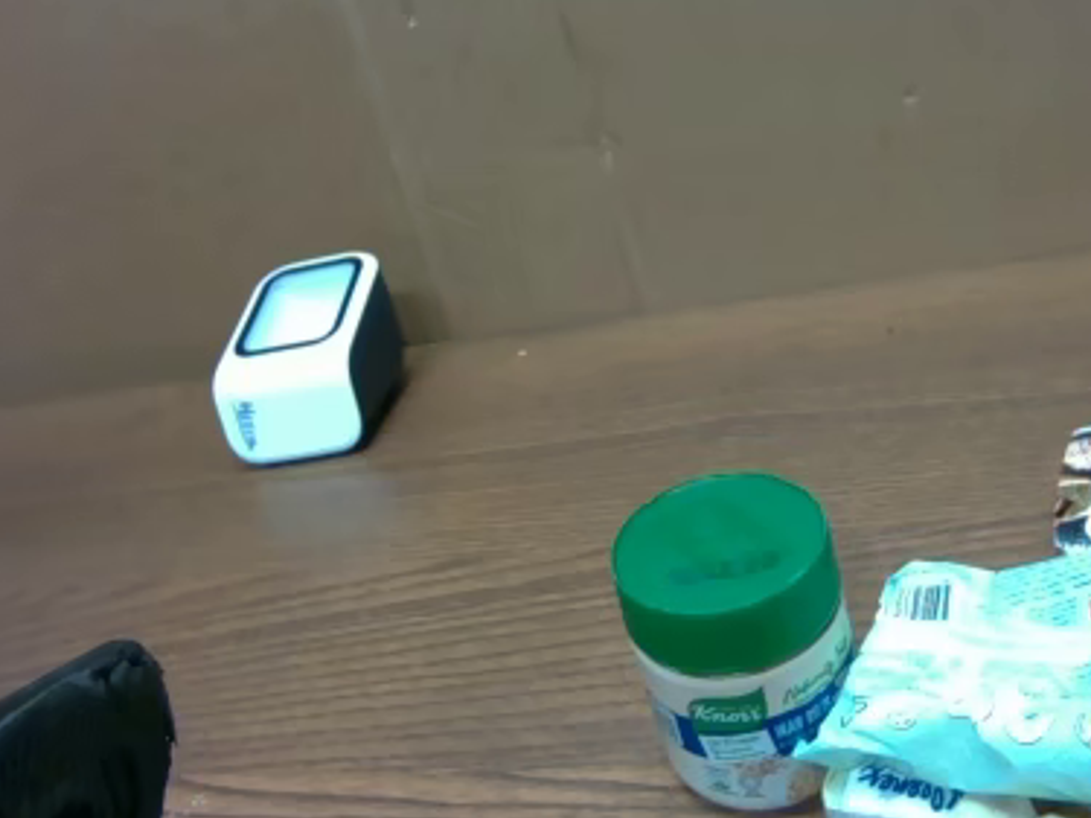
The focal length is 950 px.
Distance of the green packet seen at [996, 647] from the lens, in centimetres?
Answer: Approximately 25.5 centimetres.
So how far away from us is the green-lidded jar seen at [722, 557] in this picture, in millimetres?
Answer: Looks like 271 millimetres.
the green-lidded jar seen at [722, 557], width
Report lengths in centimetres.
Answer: Just about 6.0 centimetres.
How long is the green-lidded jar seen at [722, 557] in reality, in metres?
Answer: Probably 0.098 metres.
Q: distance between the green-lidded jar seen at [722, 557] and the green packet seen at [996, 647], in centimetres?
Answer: Estimated: 7.8 centimetres.
